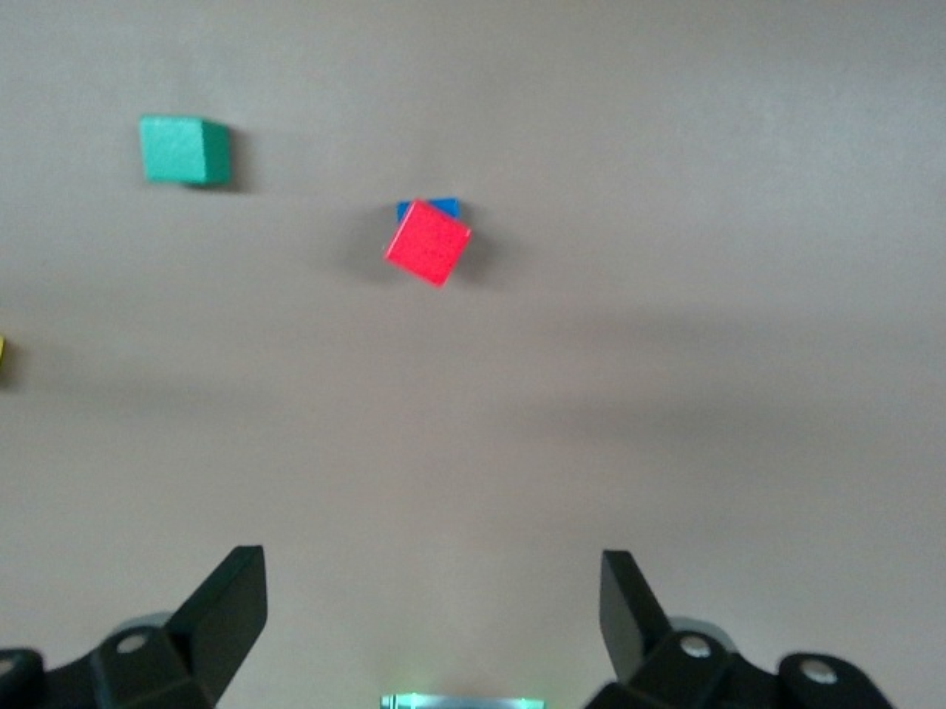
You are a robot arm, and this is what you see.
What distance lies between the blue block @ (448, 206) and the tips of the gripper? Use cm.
about 35.3 cm

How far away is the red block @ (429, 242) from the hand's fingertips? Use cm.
about 30.4 cm

